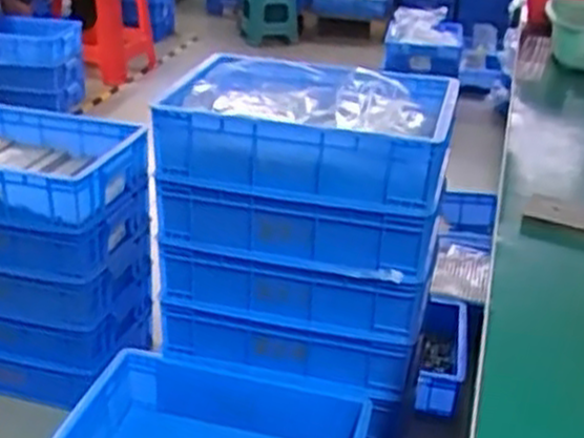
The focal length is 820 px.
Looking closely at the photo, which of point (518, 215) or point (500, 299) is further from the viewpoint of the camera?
point (518, 215)

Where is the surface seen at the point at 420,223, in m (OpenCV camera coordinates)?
(0.170, 0.006, 1.090)

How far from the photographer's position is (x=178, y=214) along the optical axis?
1.20 m

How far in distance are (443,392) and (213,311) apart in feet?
1.91

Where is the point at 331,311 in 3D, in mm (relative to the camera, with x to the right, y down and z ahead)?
(57, 134, 1192)

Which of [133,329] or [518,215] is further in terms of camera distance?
[133,329]

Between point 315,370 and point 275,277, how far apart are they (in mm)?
163

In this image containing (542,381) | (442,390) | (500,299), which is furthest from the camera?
(442,390)

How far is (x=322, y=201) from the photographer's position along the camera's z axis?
113.0 centimetres

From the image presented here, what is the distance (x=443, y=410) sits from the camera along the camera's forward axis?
5.304 feet

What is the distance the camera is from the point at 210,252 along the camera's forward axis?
121.0cm

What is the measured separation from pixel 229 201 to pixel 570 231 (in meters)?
0.54

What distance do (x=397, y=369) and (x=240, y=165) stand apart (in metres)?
0.38

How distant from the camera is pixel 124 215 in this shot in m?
1.60

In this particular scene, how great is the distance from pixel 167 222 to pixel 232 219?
0.357 feet

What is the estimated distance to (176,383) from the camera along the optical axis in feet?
4.25

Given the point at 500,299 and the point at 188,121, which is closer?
the point at 500,299

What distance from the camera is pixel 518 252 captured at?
0.73m

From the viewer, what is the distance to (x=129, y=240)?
165.0cm

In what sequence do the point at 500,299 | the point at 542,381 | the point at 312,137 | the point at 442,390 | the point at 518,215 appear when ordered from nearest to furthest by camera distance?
the point at 542,381
the point at 500,299
the point at 518,215
the point at 312,137
the point at 442,390

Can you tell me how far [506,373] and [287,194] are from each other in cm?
60.1

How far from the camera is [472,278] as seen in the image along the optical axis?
1.90m

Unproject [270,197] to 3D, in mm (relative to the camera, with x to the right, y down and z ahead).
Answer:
(-30, -29, 1149)
